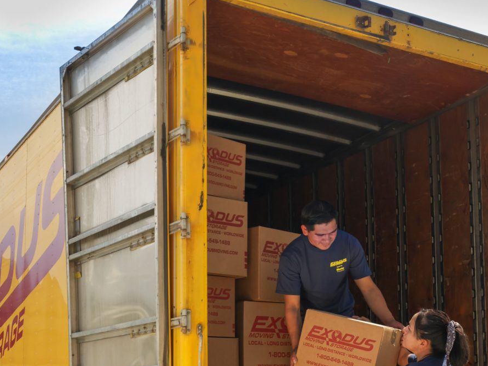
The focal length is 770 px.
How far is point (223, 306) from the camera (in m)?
4.578
